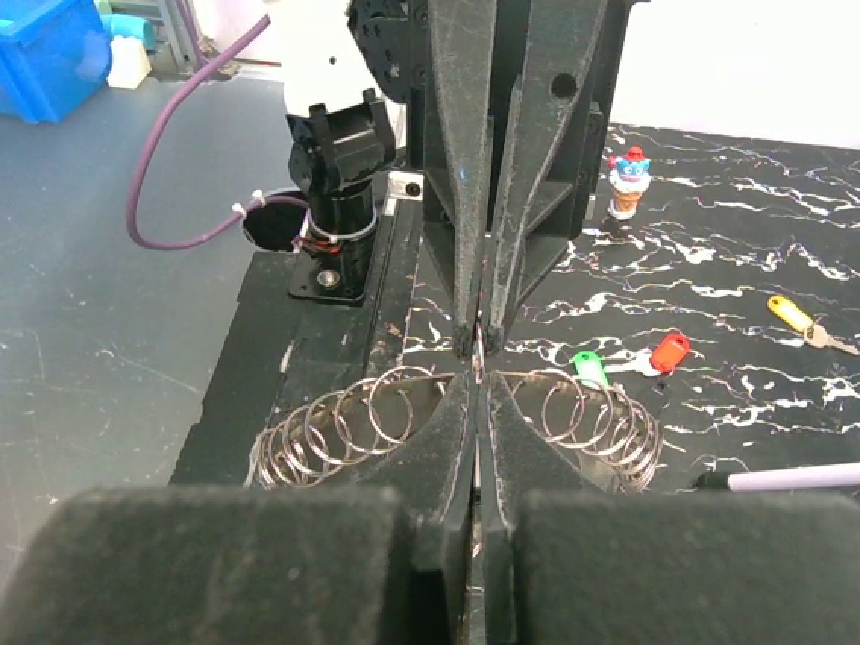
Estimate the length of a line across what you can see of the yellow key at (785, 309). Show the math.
Actual span ≈ 4.5 cm
Endpoints: (771, 297), (808, 329)
Apparent span = √((808 − 771)² + (329 − 297)²) = 49 px
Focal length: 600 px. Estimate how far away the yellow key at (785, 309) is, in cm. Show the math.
Depth = focal length × actual span / apparent span = 600 × 4.5 / 49 = 55.1 cm
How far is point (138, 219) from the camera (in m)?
0.590
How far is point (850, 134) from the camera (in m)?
0.830
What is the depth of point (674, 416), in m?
0.497
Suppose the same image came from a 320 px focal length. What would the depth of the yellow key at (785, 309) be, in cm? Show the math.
Depth = focal length × actual span / apparent span = 320 × 4.5 / 49 = 29.4 cm
